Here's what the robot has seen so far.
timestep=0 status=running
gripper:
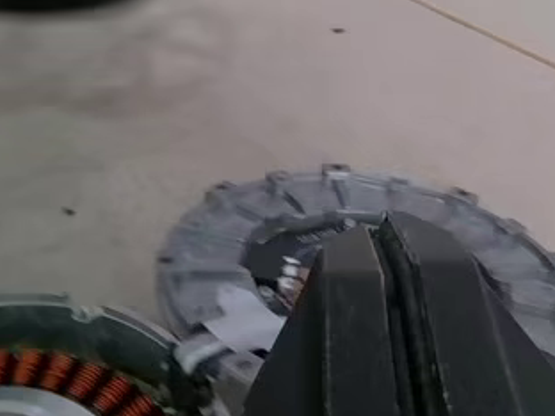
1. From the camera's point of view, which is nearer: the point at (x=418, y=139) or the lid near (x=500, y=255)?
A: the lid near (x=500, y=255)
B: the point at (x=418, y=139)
A: the lid near (x=500, y=255)
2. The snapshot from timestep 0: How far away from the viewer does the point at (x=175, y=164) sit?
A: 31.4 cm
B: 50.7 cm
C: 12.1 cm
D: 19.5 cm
D: 19.5 cm
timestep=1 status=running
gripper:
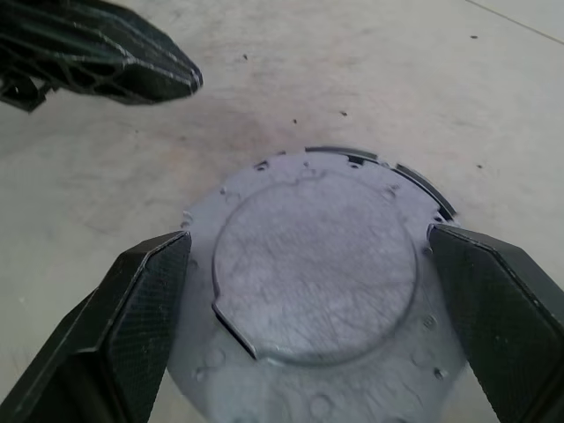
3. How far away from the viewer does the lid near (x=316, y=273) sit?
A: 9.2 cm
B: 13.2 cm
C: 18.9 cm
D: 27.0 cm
A: 9.2 cm
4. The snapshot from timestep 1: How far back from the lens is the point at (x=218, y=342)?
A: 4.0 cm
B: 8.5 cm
B: 8.5 cm
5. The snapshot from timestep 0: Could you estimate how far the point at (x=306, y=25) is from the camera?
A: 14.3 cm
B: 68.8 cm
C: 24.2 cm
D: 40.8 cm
C: 24.2 cm
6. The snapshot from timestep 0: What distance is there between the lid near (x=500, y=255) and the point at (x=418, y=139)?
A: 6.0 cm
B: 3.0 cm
A: 6.0 cm
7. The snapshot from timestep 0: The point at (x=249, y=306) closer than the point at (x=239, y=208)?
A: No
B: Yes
B: Yes
